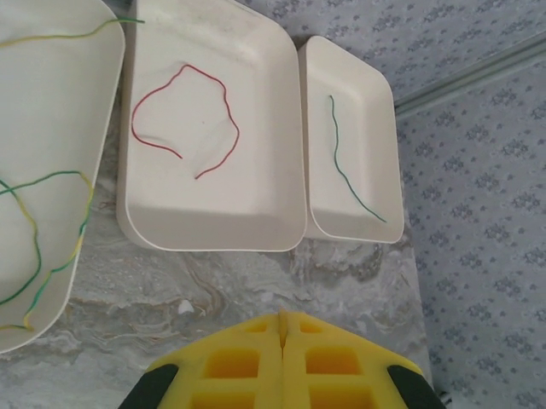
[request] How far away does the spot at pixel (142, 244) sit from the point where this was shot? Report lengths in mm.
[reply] 377
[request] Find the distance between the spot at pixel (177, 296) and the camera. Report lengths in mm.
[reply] 435
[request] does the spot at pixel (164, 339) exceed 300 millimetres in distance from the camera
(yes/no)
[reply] yes
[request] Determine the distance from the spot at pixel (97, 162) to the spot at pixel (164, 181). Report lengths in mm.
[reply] 120
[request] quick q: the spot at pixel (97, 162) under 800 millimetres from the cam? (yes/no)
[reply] yes
